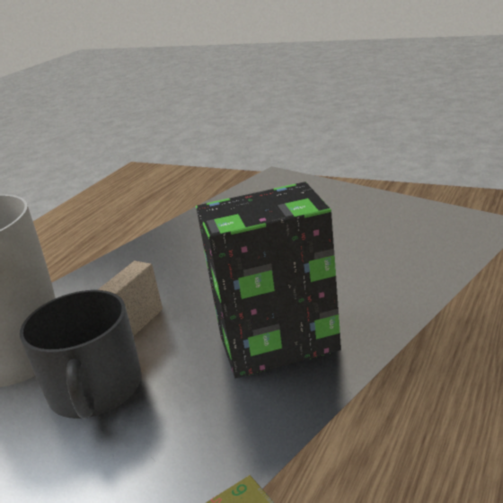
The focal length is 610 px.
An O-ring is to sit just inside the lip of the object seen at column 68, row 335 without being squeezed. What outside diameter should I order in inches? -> 3.2
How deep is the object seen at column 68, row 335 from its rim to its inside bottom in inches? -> 2.6
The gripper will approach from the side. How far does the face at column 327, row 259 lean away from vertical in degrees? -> 0
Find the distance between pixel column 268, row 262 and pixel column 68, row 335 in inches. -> 8.0
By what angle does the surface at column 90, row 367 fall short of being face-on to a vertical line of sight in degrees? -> 89
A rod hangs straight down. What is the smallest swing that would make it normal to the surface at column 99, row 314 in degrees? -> 89
